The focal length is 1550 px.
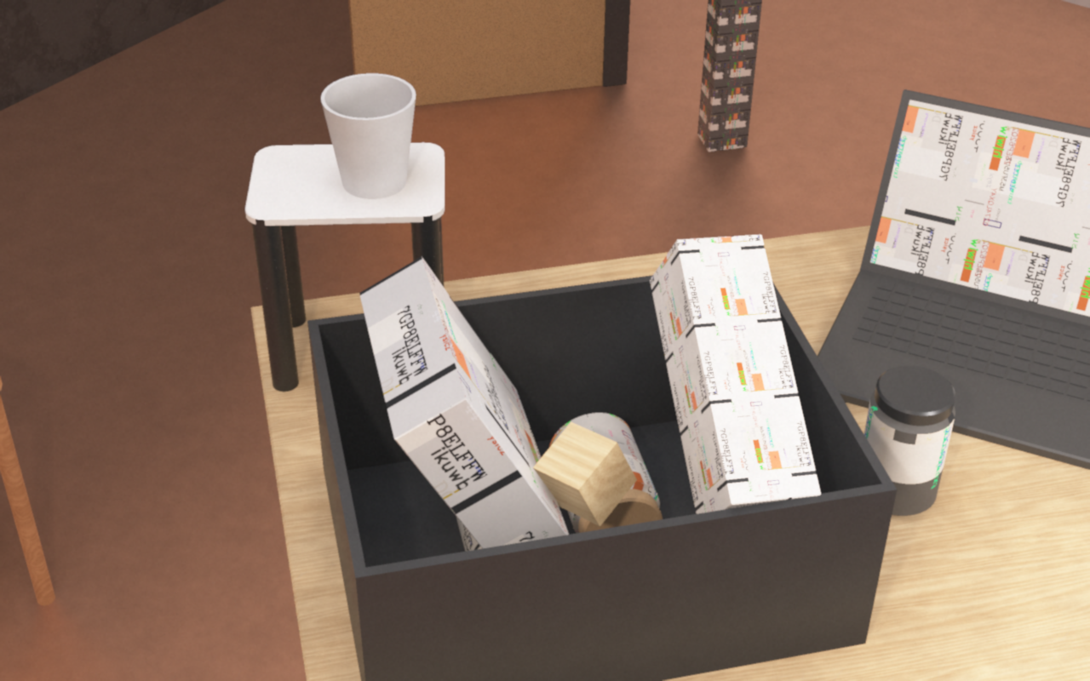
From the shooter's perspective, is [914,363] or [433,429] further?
[914,363]

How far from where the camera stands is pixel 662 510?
4.451 ft

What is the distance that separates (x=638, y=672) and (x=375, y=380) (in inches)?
13.48

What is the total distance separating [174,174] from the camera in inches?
137.99

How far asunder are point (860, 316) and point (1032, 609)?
39.2 centimetres

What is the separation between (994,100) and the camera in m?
3.81

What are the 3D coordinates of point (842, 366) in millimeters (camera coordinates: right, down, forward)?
(289, 25, 1503)

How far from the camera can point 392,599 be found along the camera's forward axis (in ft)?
3.56

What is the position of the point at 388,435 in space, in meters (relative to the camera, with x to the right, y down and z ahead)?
(-0.139, 0.085, 1.380)

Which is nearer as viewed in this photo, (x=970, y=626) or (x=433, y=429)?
(x=433, y=429)

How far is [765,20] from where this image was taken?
13.596 feet

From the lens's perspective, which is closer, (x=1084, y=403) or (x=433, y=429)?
(x=433, y=429)

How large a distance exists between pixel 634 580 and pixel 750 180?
2466 millimetres

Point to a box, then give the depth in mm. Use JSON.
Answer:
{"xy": [731, 374], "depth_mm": 1152}

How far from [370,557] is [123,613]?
1297 mm

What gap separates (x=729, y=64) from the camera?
3.47 m

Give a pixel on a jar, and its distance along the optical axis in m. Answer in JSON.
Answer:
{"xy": [911, 432], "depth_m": 1.292}

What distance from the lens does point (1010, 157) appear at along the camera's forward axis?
5.111ft

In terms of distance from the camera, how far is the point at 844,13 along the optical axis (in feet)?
13.71
